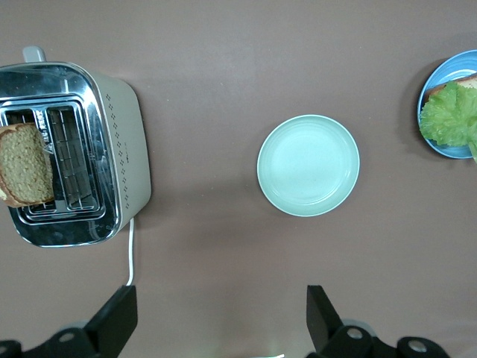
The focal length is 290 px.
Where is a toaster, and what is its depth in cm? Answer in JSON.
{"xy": [85, 112], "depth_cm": 36.9}
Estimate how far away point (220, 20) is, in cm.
51.7
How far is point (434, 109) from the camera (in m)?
0.532
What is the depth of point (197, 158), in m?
0.568
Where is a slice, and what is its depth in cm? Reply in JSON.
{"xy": [25, 167], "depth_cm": 37.0}
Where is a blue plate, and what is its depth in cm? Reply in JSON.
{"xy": [459, 66], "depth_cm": 54.0}
